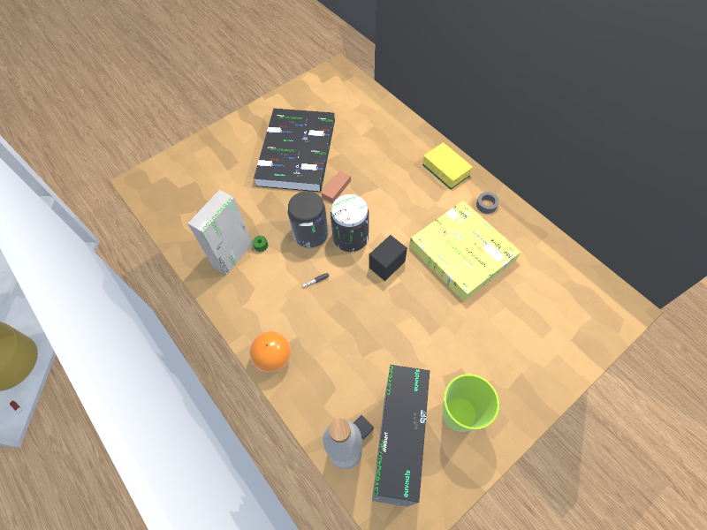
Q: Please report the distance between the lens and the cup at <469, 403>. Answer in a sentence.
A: Measured from the camera, the cup at <469, 403> is 88.3cm away.
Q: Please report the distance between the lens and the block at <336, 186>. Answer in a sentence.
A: Measured from the camera, the block at <336, 186> is 111.3cm away.
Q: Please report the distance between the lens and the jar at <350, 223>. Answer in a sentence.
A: Measured from the camera, the jar at <350, 223> is 95.0cm away.
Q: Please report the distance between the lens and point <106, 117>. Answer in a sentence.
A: Measured from the camera, point <106, 117> is 212.3cm away.
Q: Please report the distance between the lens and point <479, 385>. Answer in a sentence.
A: Measured from the camera, point <479, 385> is 81.8cm away.
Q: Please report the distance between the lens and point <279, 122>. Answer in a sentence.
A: Measured from the camera, point <279, 122> is 120.4cm away.
